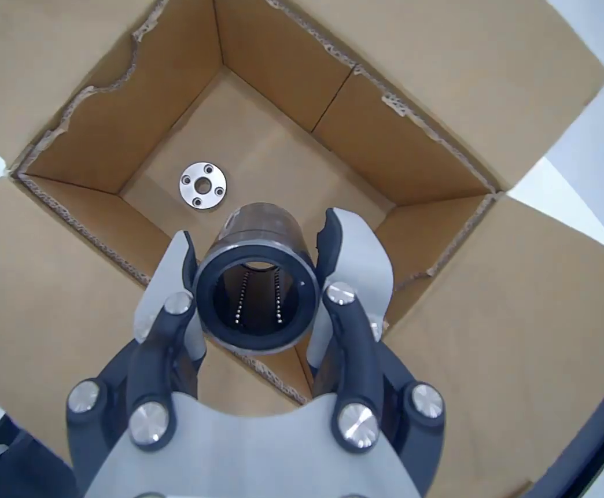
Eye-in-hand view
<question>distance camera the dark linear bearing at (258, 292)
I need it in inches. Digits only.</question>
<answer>5.0</answer>
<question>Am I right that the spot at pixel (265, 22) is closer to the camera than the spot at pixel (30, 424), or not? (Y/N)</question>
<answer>N.</answer>
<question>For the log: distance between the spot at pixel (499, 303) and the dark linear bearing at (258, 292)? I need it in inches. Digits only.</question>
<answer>7.2</answer>
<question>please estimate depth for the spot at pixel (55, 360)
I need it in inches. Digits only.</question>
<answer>6.4</answer>
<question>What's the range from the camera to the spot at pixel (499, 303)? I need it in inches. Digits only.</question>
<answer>8.3</answer>
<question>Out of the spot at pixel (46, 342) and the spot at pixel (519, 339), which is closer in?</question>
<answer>spot at pixel (46, 342)</answer>
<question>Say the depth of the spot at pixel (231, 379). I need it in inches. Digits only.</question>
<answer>8.0</answer>
